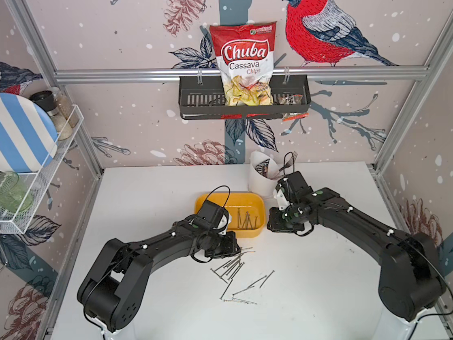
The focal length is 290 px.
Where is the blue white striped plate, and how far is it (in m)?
(10, 132), 0.740 m
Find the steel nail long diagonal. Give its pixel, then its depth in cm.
(249, 286), 91.2 cm
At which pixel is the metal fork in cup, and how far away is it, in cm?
(291, 160), 107.7 cm
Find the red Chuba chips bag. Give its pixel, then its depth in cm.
(244, 52), 81.4 cm
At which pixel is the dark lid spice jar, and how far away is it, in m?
(52, 100), 0.801 m
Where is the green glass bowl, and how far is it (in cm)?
(4, 187), 70.1 cm
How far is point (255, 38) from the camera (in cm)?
80.1
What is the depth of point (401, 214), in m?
1.13
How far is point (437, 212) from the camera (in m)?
0.97
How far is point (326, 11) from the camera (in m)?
0.85
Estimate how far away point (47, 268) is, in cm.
94.9
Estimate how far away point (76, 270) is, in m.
0.96
